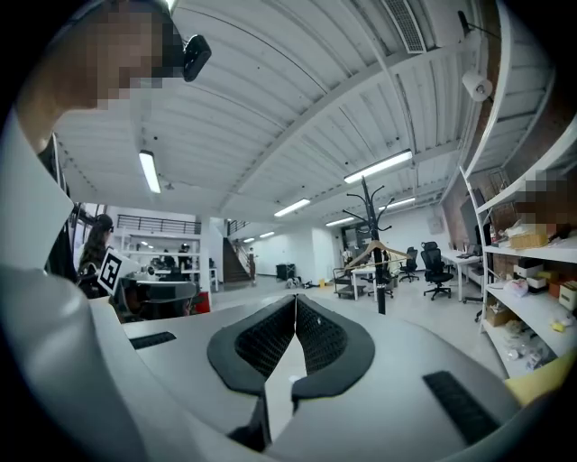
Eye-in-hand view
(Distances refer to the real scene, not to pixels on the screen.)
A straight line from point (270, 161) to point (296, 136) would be 0.59 m long.
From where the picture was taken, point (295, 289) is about 5.07 m away.
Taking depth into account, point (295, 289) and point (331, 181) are 4.09 m apart.
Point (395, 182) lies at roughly 3.11 m from the camera.
